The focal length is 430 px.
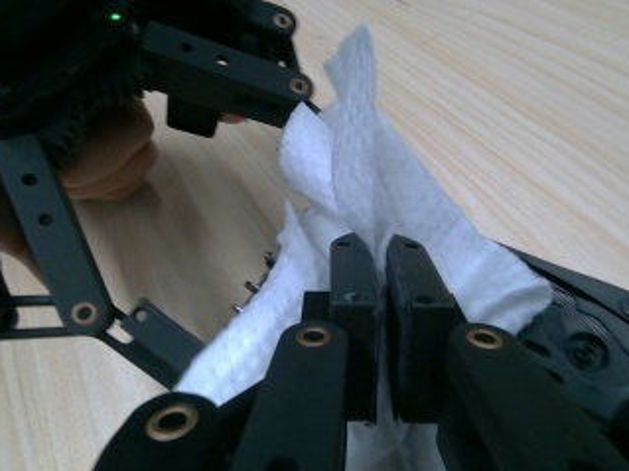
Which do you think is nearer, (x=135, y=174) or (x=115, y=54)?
(x=115, y=54)

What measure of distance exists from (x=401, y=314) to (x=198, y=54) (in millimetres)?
94

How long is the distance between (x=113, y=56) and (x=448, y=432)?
12.0 centimetres

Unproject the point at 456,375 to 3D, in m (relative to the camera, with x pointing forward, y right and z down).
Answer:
(0.062, 0.021, 0.020)

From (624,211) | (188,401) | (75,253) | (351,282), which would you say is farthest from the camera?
(624,211)

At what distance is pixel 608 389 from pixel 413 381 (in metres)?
0.043

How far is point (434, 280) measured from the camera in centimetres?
7.7

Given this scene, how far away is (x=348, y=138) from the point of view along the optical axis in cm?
10.1

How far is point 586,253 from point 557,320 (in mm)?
70

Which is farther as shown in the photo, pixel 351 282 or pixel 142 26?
pixel 142 26

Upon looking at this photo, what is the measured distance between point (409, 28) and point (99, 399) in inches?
9.47

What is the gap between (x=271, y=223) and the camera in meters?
0.180

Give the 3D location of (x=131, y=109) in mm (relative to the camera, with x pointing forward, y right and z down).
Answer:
(146, -61, -42)

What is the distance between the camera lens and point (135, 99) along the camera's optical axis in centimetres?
14.7

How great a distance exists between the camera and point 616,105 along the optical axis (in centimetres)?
18.3

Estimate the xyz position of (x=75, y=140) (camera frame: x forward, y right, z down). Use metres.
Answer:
(0.115, -0.063, -0.025)

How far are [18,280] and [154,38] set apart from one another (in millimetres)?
130

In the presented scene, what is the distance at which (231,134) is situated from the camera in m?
0.219

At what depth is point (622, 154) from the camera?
0.167 m

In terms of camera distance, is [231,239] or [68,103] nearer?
[68,103]

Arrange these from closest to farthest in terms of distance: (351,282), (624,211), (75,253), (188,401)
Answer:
(188,401) < (351,282) < (75,253) < (624,211)

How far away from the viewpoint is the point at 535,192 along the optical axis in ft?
0.541

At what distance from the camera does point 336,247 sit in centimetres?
9.3
